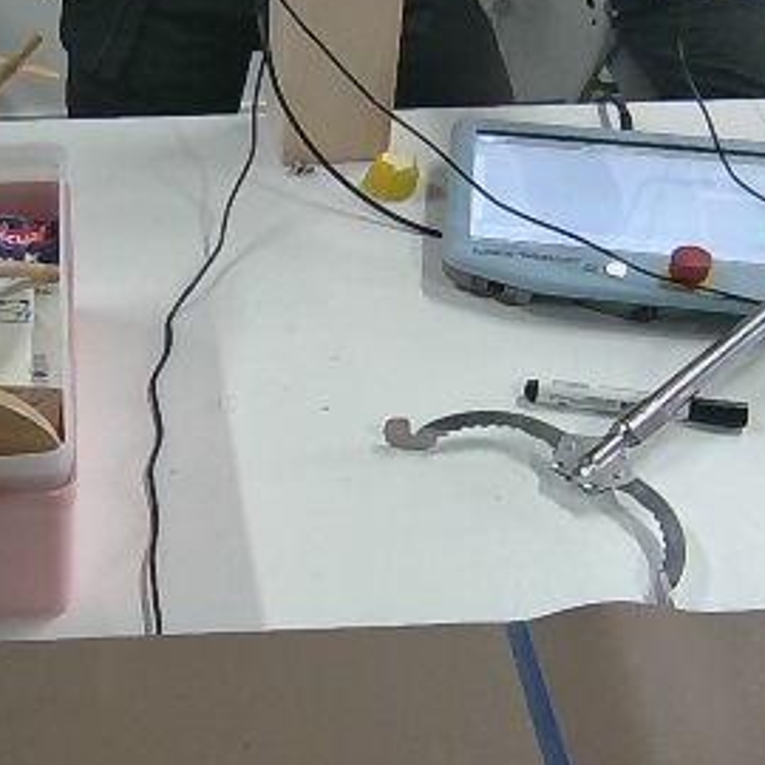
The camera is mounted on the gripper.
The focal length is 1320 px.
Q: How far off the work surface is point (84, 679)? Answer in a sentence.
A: Its height is 0.0 cm.
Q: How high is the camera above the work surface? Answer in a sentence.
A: The camera is at 45.6 cm.
